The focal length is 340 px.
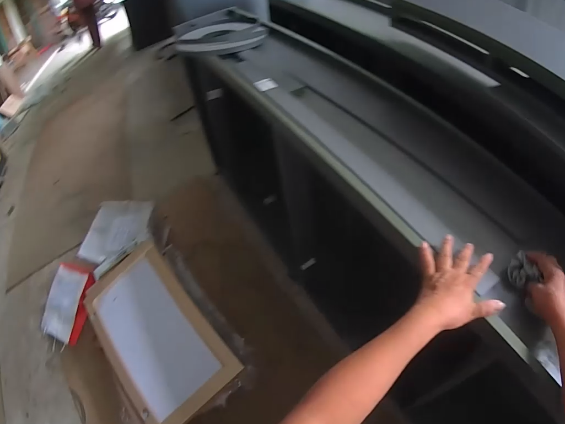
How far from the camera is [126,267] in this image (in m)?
1.272

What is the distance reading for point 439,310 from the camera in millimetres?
387

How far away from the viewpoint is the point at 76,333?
155.1 centimetres

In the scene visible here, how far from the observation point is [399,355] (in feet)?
1.201

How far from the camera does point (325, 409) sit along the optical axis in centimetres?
31.3

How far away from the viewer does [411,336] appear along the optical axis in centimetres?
37.5

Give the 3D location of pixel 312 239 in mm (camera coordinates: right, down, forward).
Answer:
(98, 91, 1122)

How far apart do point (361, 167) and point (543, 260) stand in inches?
15.22

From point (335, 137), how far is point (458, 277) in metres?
0.417

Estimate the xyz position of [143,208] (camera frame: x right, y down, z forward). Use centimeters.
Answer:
(-72.9, -3.0, 166.1)

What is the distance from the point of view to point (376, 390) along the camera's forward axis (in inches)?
13.63

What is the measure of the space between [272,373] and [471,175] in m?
1.061

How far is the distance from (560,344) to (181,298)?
3.599 ft

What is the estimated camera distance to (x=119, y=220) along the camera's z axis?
166.2 cm

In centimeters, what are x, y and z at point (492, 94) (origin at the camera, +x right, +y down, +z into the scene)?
(40.7, -24.9, 55.6)

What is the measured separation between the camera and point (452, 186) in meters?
0.609
